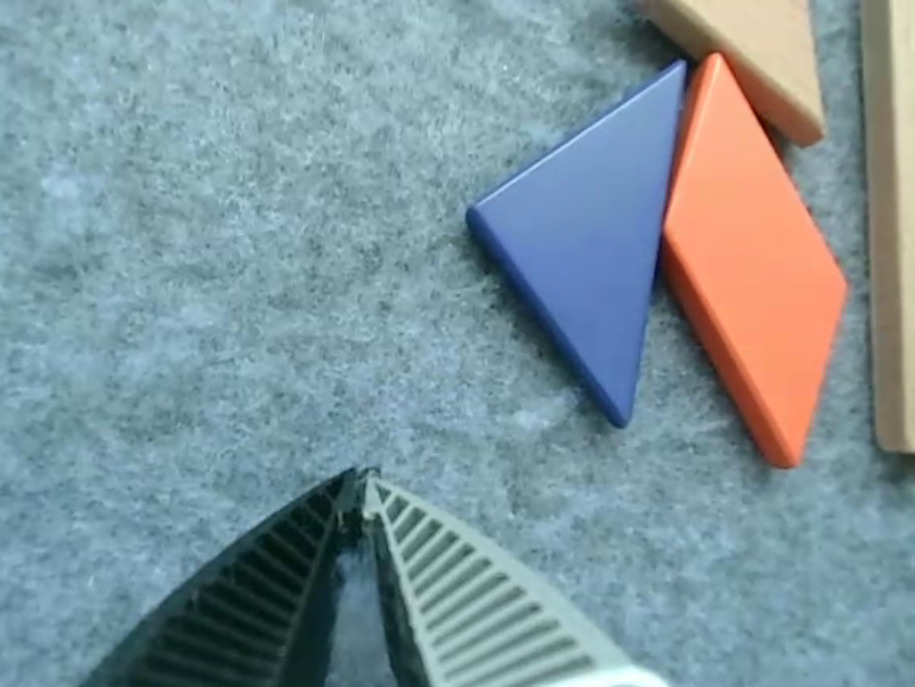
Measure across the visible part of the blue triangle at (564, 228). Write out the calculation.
True size: about 3.4 cm
Edges: (468, 213), (662, 245)
Size in the image = sqrt((662 - 468)^2 + (245 - 213)^2) = 197 px
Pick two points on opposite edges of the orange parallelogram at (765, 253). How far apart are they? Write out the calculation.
True size: about 2.7 cm
Edges: (678, 301), (814, 227)
Size in the image = sqrt((814 - 678)^2 + (301 - 227)^2) = 155 px
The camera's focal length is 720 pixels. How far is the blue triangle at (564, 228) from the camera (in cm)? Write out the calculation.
Distance from the camera = focal length * true size / size in the image = 720 * 3.4 / 197 = 12.4 cm
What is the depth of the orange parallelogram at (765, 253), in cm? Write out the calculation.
Distance from the camera = focal length * true size / size in the image = 720 * 2.7 / 155 = 12.5 cm
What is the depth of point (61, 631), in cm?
12.9
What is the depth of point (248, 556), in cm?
10.3
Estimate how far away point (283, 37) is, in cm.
13.3
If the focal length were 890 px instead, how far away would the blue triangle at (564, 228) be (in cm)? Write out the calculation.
Distance from the camera = focal length * true size / size in the image = 890 * 3.4 / 197 = 15.4 cm
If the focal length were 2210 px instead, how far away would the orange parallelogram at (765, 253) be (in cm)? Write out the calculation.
Distance from the camera = focal length * true size / size in the image = 2210 * 2.7 / 155 = 38.5 cm
